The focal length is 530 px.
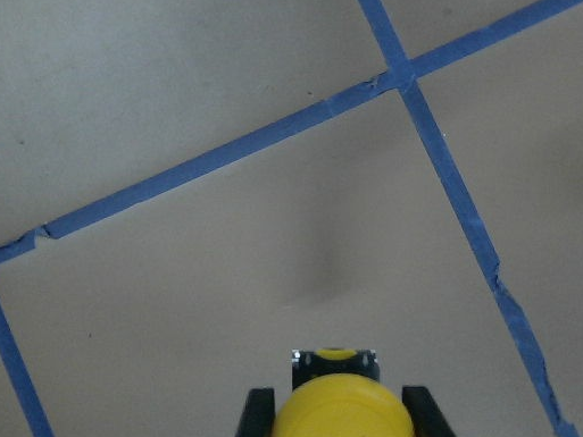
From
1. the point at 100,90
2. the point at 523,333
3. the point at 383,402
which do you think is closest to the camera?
the point at 383,402

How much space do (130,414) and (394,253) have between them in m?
0.156

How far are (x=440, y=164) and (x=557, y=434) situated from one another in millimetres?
142

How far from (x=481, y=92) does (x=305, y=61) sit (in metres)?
0.089

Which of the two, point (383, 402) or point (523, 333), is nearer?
point (383, 402)

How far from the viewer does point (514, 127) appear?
0.850 feet

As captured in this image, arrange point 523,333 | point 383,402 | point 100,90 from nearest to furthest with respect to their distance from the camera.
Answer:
point 383,402 < point 523,333 < point 100,90

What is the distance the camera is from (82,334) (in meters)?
0.271

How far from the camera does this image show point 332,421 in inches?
5.52

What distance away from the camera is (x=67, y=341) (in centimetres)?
27.1

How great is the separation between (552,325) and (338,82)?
0.159 meters

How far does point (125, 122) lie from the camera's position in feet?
0.901

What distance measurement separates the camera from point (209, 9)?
0.899ft

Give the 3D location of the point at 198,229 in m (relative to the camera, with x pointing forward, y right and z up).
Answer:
(0.269, -0.047, -0.006)

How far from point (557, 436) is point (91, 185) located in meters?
0.262

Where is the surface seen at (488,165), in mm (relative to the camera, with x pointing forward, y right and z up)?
(259, 97, 26)

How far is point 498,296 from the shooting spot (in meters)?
0.256

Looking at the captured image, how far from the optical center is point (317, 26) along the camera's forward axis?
26.9cm

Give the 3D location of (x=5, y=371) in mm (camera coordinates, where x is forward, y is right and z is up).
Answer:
(272, -148, -79)

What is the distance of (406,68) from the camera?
0.265 meters

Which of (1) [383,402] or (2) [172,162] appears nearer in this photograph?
(1) [383,402]

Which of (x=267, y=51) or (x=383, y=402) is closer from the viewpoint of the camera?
(x=383, y=402)

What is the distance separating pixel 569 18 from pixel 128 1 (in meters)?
0.222
